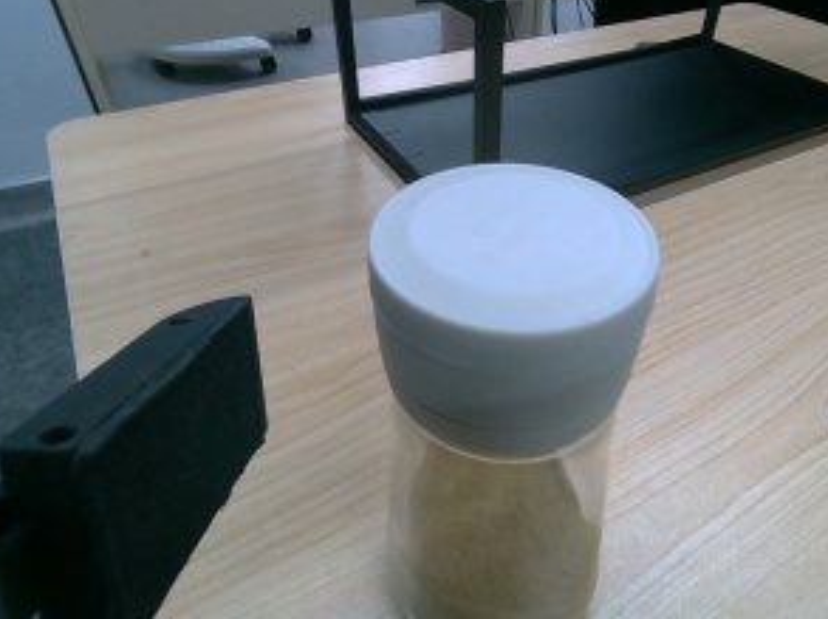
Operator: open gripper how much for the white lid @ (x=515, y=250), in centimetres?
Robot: 6
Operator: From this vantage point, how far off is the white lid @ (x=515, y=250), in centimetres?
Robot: 14
